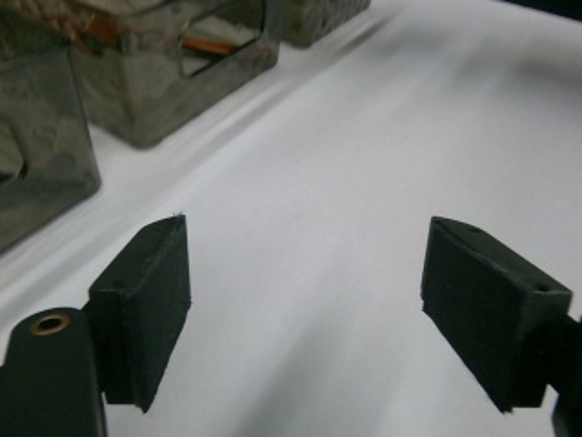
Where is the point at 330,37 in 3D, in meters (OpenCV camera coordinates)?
(0.035, -0.164, 0.359)

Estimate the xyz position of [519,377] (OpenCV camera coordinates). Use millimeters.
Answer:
(40, 28, 71)

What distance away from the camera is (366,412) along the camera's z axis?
0.493 ft

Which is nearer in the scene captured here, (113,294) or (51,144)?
(113,294)

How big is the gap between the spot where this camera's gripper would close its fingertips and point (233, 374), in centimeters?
7.0

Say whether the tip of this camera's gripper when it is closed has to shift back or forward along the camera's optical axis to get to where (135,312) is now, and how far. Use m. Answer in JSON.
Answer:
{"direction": "back", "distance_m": 0.047}

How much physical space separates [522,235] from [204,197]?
17.7 centimetres

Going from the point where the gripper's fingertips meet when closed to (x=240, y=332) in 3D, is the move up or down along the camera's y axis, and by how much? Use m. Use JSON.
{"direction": "down", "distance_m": 0.040}

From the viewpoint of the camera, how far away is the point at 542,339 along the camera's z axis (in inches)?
2.72

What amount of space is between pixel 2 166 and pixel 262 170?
0.14 meters

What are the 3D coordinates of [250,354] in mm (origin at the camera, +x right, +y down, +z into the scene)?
(-17, 55, 158)

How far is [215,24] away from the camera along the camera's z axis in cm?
31.6

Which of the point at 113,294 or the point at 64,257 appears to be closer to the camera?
the point at 113,294

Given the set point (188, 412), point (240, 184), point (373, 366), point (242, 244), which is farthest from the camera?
point (240, 184)

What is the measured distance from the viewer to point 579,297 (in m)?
0.20

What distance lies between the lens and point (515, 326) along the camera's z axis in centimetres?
6.9

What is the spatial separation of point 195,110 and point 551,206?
22.7 cm

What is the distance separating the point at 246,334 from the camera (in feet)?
0.54

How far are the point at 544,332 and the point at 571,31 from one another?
511 millimetres

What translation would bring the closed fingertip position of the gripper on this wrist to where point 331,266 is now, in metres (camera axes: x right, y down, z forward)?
(0.015, 0.016, 0.079)

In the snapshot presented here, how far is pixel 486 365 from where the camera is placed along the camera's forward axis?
3.05 inches

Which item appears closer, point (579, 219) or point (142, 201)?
point (142, 201)

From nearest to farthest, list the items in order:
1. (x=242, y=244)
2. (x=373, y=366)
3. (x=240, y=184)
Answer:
(x=373, y=366) < (x=242, y=244) < (x=240, y=184)

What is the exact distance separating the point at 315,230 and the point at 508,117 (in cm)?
20.1

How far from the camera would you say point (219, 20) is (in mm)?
320

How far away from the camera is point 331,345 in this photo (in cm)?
16.6

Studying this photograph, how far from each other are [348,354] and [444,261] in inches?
3.47
